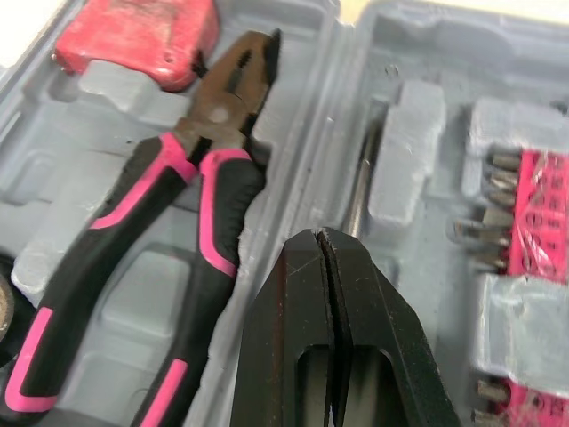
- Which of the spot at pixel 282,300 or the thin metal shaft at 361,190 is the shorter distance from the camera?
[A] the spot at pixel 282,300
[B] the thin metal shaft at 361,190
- [A] the spot at pixel 282,300
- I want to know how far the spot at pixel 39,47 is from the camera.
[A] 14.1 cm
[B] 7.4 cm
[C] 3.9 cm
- [A] 14.1 cm
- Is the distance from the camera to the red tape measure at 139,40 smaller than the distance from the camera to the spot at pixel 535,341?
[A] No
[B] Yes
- [A] No
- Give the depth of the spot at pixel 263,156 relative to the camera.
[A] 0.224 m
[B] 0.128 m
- [B] 0.128 m
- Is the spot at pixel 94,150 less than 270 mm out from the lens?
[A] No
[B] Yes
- [B] Yes
